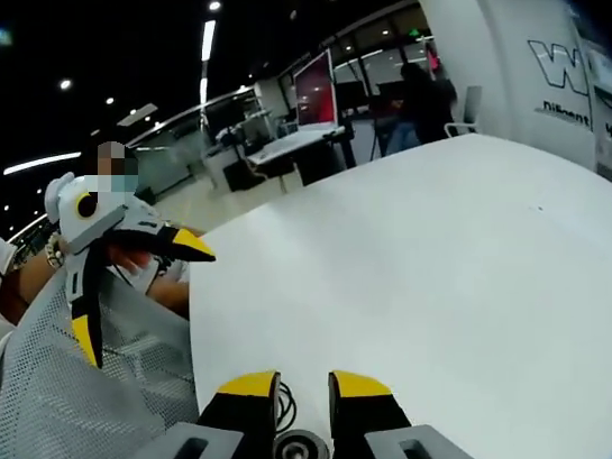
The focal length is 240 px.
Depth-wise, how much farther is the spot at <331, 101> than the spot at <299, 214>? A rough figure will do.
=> 93 mm behind.
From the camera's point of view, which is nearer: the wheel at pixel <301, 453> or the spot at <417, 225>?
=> Looks like the wheel at pixel <301, 453>.
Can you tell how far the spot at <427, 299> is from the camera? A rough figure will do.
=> It's 219 mm away.
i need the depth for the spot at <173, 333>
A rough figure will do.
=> The depth is 258 mm.
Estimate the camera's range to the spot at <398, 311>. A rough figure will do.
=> I'd estimate 218 mm.
